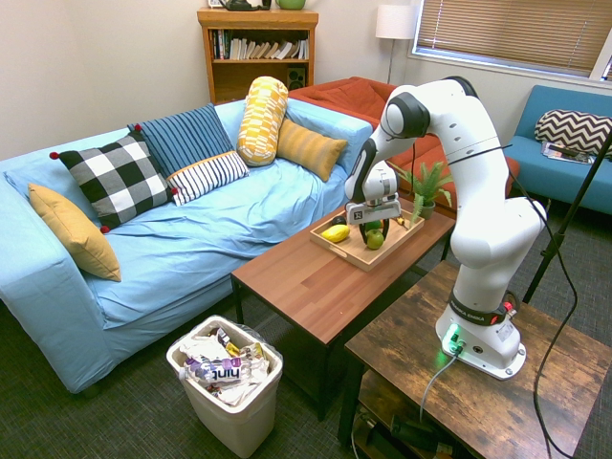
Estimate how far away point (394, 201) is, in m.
1.365
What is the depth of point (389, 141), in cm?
104.4
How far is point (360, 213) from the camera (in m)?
1.382
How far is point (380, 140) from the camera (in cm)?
106.3
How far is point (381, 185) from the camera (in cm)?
120.9
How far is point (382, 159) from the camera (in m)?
1.087
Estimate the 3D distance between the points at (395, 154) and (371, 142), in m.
0.075
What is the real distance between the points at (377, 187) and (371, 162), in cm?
13.2
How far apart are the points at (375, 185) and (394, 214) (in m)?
0.238
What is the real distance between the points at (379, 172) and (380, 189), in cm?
5.9
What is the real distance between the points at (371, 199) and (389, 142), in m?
0.227
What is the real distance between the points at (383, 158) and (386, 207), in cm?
33.5
